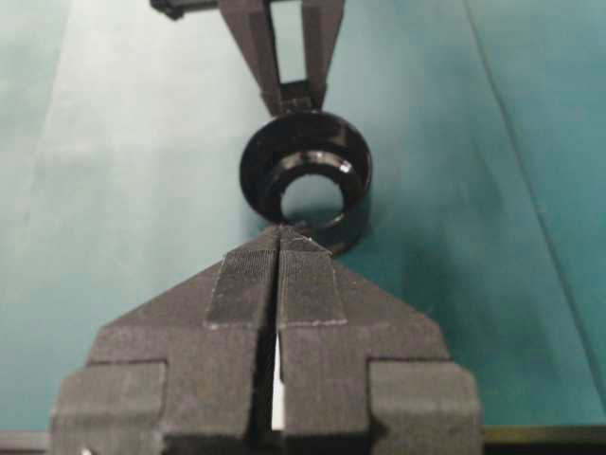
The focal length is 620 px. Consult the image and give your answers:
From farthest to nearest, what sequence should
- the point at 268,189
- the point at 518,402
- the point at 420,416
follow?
the point at 268,189 → the point at 518,402 → the point at 420,416

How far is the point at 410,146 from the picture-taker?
425 mm

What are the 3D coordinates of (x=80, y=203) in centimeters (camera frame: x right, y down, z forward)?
(-14.9, -2.3, 41.9)

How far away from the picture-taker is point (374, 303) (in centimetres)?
9.7

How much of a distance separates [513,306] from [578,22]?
0.26 meters

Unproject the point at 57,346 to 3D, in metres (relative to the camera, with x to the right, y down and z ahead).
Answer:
(-0.142, 0.064, 0.360)

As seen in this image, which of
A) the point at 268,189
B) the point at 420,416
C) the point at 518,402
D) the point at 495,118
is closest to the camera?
the point at 420,416

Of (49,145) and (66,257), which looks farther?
(49,145)

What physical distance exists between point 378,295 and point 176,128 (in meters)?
0.38

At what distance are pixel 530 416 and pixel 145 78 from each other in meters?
0.36

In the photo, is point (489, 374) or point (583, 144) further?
point (583, 144)

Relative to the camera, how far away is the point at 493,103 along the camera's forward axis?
17.34 inches

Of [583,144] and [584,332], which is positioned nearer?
[584,332]

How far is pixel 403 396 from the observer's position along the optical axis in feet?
0.25

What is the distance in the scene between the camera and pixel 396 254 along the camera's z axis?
1.240 feet

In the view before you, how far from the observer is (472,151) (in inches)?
16.44

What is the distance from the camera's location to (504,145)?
0.42m

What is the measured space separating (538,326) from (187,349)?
0.30 m

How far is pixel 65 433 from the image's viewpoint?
0.07 metres

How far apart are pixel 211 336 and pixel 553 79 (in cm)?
43.4

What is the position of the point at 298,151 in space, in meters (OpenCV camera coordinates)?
(0.000, -0.054, 0.388)

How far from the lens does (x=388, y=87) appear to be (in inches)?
17.99

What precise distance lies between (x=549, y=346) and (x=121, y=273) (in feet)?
0.84
